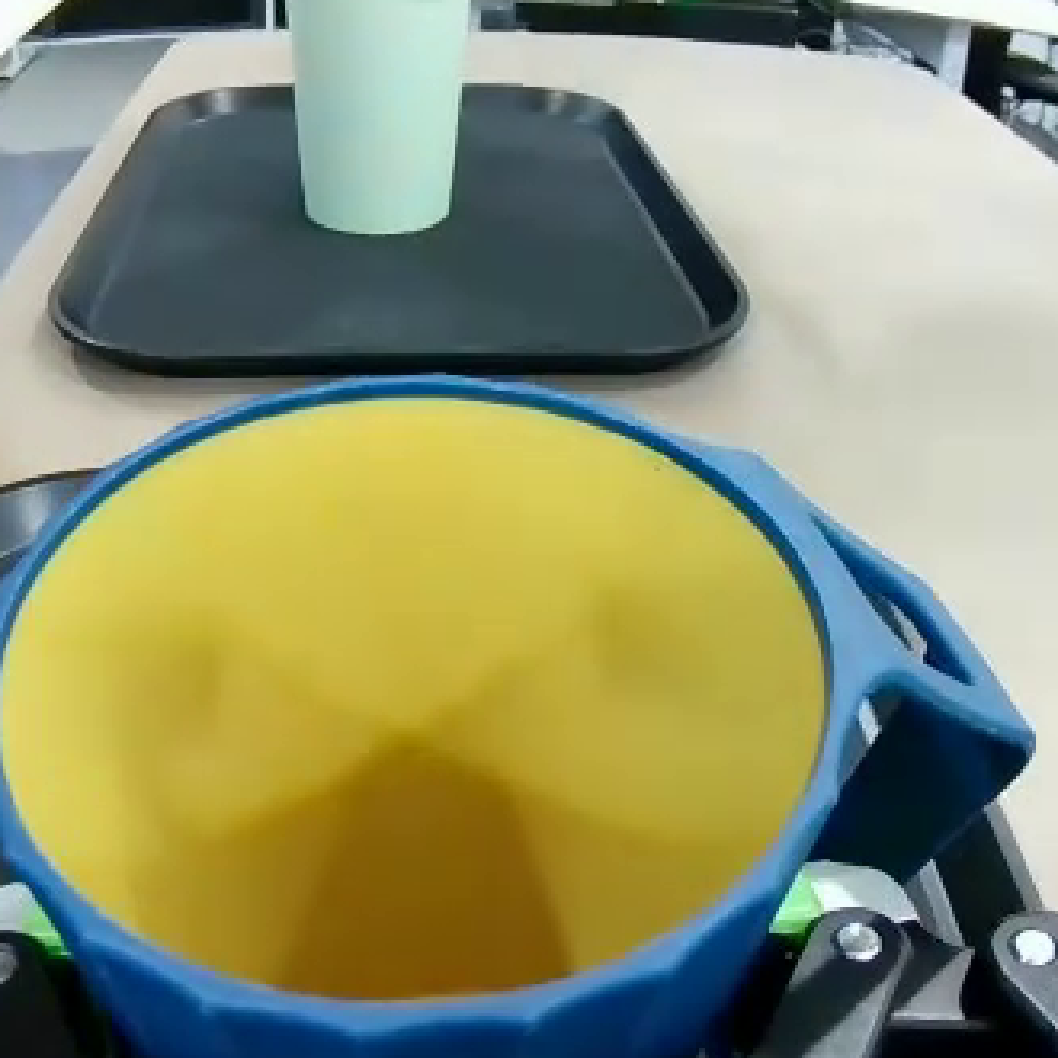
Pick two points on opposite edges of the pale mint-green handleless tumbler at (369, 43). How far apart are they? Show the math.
True size ~ 7.2 cm
Edges: (293, 43), (466, 43)
Apparent size = 466 - 293 = 173 px
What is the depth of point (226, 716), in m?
0.134
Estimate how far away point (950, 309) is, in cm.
46.0
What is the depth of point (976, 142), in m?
0.685
